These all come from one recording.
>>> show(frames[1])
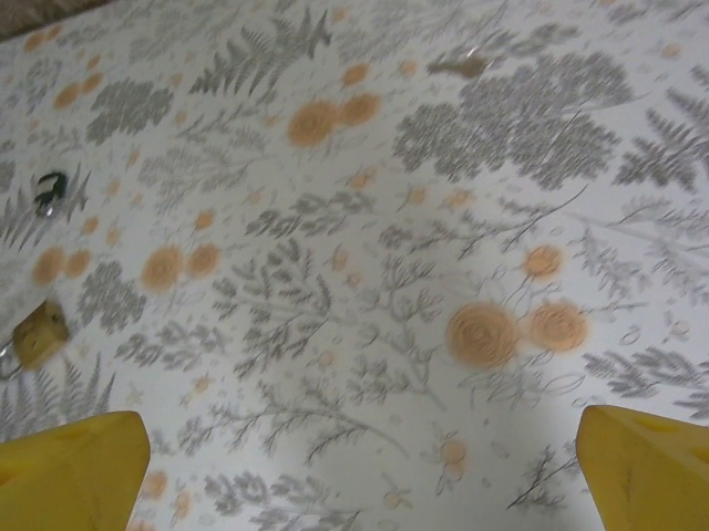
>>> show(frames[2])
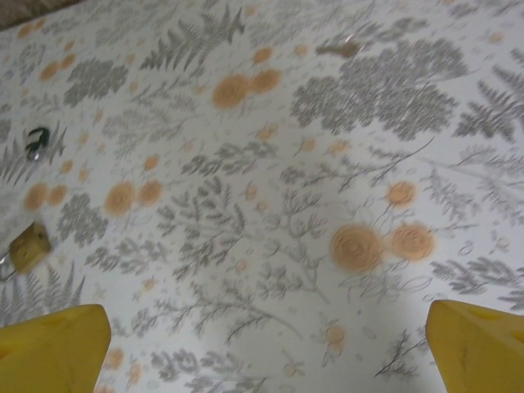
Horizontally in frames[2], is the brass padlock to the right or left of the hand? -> left
